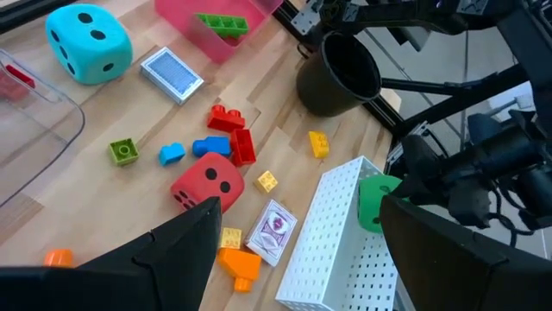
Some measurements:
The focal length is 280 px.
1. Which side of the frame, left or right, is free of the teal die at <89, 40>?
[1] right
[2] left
[1] right
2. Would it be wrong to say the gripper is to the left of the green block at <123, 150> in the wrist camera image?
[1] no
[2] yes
[2] yes
